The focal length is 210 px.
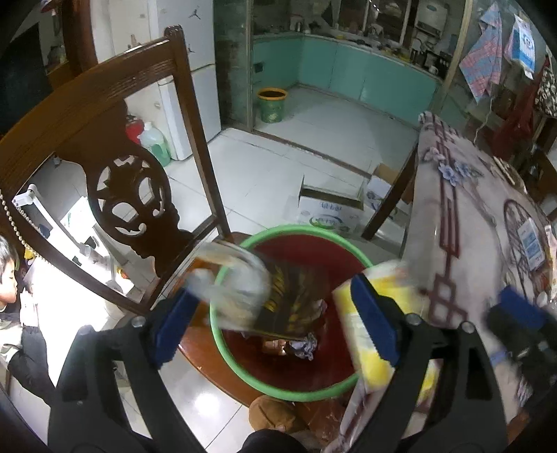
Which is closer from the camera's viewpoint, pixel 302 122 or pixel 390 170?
pixel 390 170

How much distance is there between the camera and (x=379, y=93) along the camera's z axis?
202.5 centimetres

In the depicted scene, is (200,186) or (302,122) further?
(302,122)

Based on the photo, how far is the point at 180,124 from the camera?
1.228 m

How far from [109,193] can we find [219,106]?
65.74 inches

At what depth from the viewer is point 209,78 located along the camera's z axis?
1222 mm

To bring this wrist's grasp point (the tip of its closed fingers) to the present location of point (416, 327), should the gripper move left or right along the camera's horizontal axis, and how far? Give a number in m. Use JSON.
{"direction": "right", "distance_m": 0.055}

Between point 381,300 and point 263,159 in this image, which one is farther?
point 263,159

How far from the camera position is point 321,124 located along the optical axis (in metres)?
1.836

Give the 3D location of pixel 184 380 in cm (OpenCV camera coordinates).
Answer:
(-39.5, 68.8, 65.6)

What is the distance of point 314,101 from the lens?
2.169 m

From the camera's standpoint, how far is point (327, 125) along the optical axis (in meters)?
1.833

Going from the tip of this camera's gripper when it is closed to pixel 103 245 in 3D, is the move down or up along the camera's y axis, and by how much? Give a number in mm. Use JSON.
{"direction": "down", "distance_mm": 52}

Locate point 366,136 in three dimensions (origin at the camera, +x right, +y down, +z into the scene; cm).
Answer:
(84.0, -76.9, 178.7)

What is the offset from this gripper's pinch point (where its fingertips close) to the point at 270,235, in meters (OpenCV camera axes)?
(-0.009, -0.011, 0.181)

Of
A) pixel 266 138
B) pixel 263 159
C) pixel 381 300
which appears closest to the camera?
pixel 381 300

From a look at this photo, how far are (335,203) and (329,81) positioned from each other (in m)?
2.101

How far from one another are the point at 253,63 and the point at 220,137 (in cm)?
75.6

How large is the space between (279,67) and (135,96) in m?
1.504

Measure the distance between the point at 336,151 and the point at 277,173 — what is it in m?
0.548

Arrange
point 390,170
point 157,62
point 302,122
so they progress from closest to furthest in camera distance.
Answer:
point 157,62 < point 390,170 < point 302,122

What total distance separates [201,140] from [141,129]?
49.04 inches

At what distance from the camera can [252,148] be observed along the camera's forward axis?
1.549 meters

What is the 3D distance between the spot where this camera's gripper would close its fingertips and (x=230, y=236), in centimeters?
51.7

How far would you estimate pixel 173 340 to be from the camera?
7.2 cm

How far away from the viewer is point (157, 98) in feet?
3.343

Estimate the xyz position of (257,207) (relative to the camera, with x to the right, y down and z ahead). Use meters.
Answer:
(-0.116, -0.065, 1.223)
